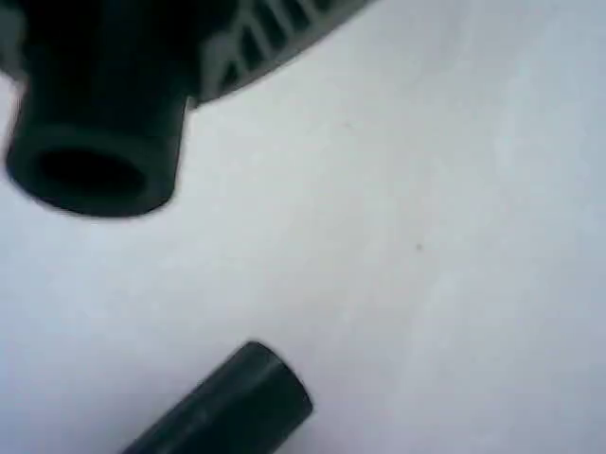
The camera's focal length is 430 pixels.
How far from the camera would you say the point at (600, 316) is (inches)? The camera sees the point at (600, 316) at a depth of 8.8 inches.
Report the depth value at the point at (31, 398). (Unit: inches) In camera coordinates, the point at (31, 398) has a depth of 9.5 inches.
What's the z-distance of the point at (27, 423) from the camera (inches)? Along the camera's viewing axis, the point at (27, 423) is 9.7 inches out.
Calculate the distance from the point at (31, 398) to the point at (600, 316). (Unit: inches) The actual distance between the point at (31, 398) and the point at (600, 316) is close to 12.3 inches.
